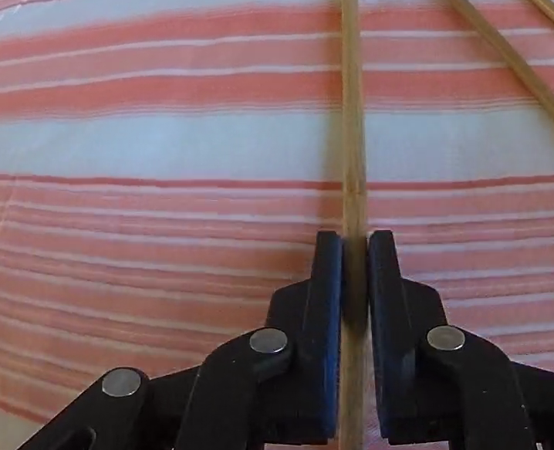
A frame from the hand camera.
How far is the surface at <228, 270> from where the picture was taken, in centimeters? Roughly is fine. 13 cm
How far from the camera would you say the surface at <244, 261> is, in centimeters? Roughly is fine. 13 cm
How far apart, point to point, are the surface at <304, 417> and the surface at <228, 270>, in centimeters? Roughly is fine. 7 cm
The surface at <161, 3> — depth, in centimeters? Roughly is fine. 19 cm
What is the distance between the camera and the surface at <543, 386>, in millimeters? 69 mm
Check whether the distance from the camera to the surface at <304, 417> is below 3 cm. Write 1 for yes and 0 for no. 0
